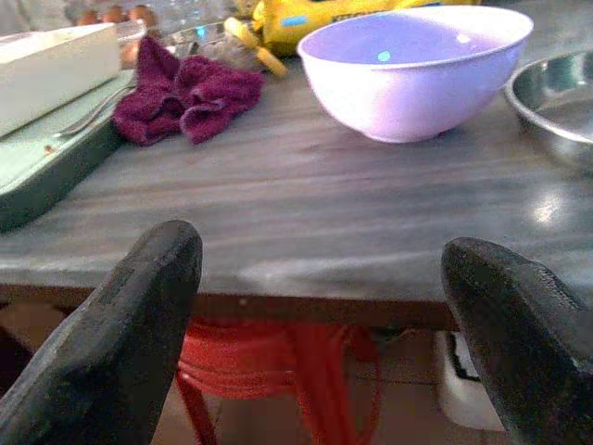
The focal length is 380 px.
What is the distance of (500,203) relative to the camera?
197mm

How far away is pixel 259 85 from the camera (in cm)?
35.1

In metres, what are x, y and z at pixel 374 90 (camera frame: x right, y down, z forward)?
(0.041, -0.074, 0.208)

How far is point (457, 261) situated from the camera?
0.095 meters

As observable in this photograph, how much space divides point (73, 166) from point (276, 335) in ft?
0.982

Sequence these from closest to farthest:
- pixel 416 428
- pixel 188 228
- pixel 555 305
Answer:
pixel 555 305
pixel 188 228
pixel 416 428

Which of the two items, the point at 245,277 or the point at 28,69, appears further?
the point at 28,69

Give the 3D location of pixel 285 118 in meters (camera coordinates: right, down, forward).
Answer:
(-0.012, -0.091, 0.324)

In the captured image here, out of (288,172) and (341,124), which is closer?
(288,172)

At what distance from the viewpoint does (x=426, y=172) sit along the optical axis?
22.8 centimetres

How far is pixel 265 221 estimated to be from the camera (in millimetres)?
216

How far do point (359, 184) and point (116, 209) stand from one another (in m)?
0.161

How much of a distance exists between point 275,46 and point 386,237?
32.7 cm

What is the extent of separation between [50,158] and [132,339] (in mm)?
273

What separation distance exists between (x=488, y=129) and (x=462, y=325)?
20.4 centimetres

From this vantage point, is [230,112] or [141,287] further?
[230,112]

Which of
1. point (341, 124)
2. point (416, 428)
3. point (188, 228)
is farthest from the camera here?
point (416, 428)

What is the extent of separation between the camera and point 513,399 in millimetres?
72

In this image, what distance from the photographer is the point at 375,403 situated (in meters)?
0.841

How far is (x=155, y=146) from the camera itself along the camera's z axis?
319 millimetres

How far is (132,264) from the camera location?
7.4 cm

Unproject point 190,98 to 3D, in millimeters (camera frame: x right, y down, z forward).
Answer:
(-94, -107, 323)

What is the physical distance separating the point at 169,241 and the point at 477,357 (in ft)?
0.243
